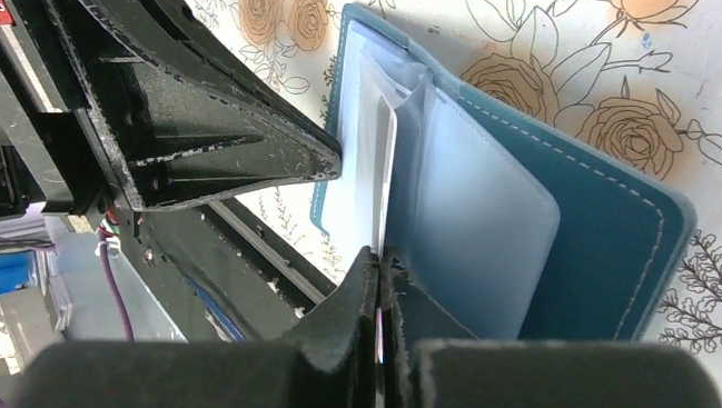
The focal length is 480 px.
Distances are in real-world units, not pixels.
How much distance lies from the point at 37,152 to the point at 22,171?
0.309 metres

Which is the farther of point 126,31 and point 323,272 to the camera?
point 323,272

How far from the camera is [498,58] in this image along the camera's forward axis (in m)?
0.151

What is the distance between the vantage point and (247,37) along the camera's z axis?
0.254 meters

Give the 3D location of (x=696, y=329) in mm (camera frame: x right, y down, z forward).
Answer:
(90, 34, 124)

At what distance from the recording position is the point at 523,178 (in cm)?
10.9

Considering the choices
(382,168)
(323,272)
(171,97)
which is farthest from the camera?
(323,272)

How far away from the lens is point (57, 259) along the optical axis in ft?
2.455

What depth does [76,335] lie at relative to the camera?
0.743 metres

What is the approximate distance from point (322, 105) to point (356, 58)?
0.049 meters

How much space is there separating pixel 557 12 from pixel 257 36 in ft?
0.526

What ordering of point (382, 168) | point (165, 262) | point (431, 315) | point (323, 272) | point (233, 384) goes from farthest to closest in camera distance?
point (165, 262), point (323, 272), point (382, 168), point (431, 315), point (233, 384)

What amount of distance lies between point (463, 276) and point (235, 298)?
0.754ft

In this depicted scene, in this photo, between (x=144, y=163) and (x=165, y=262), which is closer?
(x=144, y=163)

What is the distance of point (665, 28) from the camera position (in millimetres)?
116

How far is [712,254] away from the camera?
118mm

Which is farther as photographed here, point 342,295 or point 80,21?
point 80,21

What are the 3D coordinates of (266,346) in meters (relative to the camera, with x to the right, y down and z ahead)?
(-0.007, 0.010, 0.035)

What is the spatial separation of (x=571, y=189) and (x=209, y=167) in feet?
0.464

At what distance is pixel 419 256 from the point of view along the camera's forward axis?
0.138 metres

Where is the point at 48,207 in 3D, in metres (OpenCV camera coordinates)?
(-0.111, 0.001, 0.176)

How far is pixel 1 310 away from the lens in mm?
833

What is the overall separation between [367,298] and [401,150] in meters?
0.047
